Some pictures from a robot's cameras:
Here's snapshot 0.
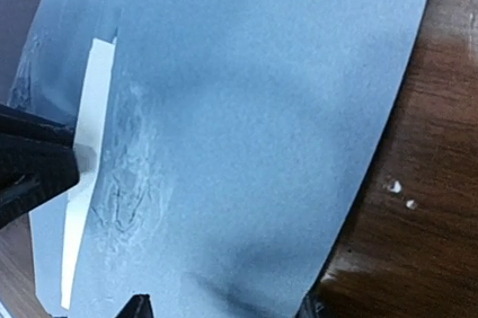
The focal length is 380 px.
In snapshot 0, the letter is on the left.
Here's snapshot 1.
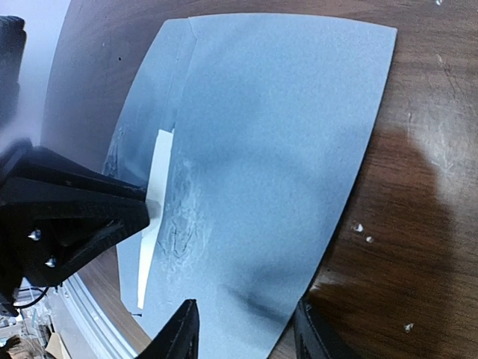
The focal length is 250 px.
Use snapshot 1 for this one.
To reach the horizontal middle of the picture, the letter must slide right.
